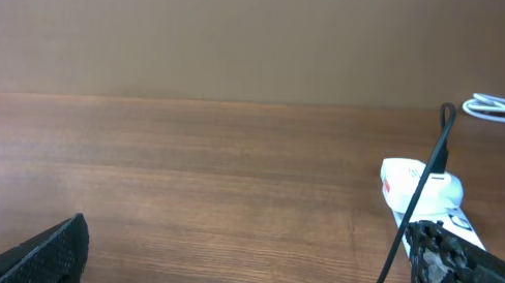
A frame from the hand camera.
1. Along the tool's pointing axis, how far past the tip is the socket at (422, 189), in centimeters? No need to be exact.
19
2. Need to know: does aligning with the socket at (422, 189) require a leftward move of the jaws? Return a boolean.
False
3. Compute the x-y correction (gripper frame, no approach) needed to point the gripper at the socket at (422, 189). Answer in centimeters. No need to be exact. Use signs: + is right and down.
[16, 13]
